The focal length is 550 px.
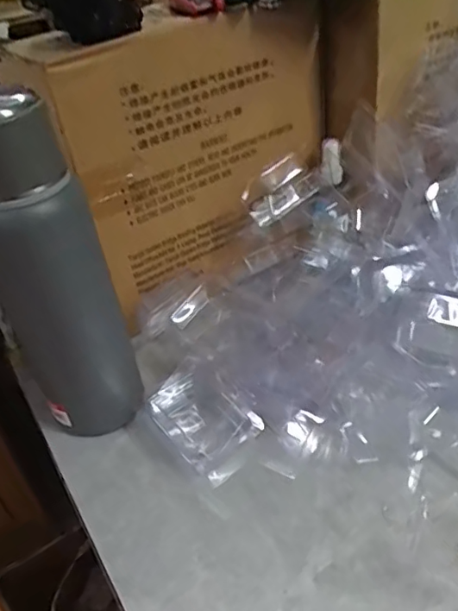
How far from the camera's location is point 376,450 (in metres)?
0.421

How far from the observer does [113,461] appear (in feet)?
1.509

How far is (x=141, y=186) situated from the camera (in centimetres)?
52.3

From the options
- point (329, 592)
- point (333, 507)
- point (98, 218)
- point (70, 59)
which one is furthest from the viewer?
point (98, 218)

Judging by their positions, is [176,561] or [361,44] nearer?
[176,561]

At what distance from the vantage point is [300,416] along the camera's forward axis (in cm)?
45.8

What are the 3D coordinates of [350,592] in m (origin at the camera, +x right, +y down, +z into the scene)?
(0.079, 0.187, 0.347)

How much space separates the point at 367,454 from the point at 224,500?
0.384 ft

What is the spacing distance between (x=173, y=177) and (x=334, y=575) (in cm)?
37.3

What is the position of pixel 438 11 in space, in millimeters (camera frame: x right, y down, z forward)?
(199, -278, 531)

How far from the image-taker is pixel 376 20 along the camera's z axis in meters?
0.505

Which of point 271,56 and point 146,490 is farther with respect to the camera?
point 271,56

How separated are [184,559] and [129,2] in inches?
17.61

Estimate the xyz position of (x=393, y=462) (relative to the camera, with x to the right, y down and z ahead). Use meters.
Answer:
(0.126, 0.120, 0.412)

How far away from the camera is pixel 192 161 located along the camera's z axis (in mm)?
545

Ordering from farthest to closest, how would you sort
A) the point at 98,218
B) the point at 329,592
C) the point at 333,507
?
the point at 98,218 → the point at 333,507 → the point at 329,592

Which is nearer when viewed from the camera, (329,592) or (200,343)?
(329,592)

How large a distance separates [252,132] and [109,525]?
39.2 cm

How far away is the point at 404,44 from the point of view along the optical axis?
1.735ft

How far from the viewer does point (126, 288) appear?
57.0 centimetres

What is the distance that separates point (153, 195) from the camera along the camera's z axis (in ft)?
1.756

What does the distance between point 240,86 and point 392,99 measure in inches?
6.06

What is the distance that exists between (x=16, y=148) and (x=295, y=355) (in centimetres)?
27.4
